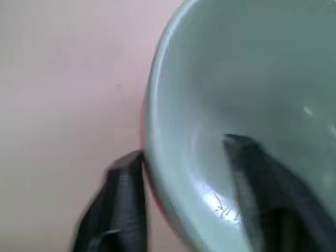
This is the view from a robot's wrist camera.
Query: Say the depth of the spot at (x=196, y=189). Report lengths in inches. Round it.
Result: The depth is 5 inches.
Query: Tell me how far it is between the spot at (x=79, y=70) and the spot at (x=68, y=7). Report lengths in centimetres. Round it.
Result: 4 centimetres or so.
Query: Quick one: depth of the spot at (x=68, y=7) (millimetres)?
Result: That's 159 millimetres.
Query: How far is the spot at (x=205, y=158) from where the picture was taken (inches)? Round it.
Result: Roughly 5 inches.
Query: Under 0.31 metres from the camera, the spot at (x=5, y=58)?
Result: yes
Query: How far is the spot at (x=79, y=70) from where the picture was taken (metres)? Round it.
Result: Approximately 0.15 metres.
